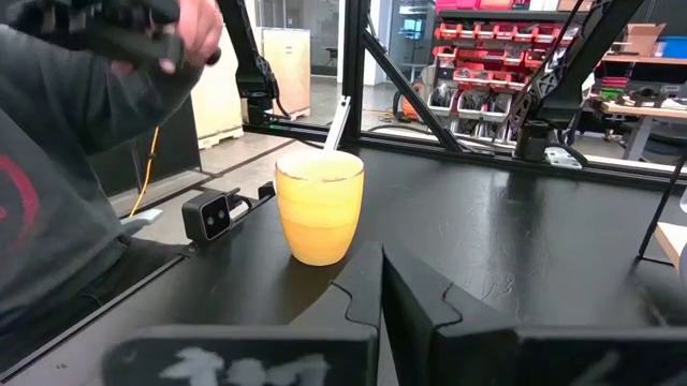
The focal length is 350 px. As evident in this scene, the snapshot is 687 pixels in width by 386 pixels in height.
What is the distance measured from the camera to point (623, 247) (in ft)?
1.360

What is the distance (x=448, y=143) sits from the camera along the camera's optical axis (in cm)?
67.6

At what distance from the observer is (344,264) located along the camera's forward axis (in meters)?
0.367

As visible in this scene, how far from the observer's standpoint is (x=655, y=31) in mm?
3081

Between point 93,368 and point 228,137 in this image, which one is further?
point 228,137

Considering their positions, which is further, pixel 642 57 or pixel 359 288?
pixel 642 57

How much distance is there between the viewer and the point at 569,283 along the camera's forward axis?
349 mm

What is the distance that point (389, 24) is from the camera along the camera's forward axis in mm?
4918

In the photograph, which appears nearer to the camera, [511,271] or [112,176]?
[511,271]

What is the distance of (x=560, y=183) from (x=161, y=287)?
2.011ft

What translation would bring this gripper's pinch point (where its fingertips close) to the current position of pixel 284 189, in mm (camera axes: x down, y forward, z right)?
(-23, 208, -66)

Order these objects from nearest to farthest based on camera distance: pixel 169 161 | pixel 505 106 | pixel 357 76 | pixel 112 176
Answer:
1. pixel 357 76
2. pixel 505 106
3. pixel 112 176
4. pixel 169 161

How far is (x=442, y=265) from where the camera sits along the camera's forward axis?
36.9 cm

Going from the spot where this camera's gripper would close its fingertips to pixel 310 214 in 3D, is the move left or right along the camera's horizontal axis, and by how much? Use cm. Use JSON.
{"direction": "left", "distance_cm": 4.3}

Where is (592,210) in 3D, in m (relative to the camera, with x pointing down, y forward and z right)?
(0.025, 0.500, 0.359)

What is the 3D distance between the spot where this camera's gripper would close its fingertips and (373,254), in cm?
1.9

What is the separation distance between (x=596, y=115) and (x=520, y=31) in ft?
2.088

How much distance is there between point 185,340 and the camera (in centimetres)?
3.4

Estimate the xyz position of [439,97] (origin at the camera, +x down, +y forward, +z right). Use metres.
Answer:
(-0.605, 2.156, 0.583)

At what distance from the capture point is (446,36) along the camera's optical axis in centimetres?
200.7

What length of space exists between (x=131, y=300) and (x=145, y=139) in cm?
242.2

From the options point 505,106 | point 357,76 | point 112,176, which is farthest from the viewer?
point 112,176

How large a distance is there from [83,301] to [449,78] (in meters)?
2.102

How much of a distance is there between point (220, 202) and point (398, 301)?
35.3 centimetres

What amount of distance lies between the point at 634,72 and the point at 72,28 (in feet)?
14.646

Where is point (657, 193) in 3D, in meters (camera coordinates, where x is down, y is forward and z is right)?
(0.000, 0.565, 0.514)

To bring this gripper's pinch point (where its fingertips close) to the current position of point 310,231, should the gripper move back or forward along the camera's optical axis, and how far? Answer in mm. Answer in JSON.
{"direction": "forward", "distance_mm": 219}
